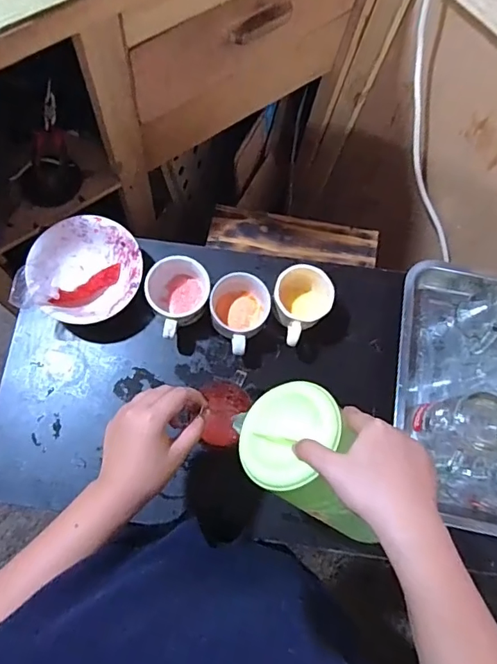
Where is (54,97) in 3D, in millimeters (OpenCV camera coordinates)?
(-292, -351, 686)

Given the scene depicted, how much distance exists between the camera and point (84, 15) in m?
0.49

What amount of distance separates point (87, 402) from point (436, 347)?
49.6 cm

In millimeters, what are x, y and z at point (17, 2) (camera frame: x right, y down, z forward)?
(-234, -332, 456)

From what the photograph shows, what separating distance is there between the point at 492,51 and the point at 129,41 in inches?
20.14

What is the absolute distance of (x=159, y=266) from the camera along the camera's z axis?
2.129ft

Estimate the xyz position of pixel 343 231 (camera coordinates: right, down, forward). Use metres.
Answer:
(0.160, -0.176, 0.852)

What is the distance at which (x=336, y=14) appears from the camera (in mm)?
785

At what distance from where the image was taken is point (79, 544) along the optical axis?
1.348 feet

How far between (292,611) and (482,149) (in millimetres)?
739

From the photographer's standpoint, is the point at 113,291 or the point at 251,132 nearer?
the point at 113,291

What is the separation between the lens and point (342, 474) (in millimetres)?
402

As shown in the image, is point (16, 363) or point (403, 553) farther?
point (16, 363)

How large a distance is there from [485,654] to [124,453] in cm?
30.8

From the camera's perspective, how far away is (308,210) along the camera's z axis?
1.21 meters

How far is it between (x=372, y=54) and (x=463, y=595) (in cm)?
80.6

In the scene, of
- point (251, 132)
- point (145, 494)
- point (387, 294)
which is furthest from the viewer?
point (251, 132)

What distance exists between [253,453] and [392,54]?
0.70m

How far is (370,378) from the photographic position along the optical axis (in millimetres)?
703

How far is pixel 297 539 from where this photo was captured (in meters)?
0.62

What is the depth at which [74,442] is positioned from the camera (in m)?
0.64

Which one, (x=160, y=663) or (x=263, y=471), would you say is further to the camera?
(x=263, y=471)

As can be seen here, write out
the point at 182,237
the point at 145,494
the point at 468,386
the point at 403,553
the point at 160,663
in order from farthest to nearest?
the point at 182,237
the point at 468,386
the point at 145,494
the point at 403,553
the point at 160,663
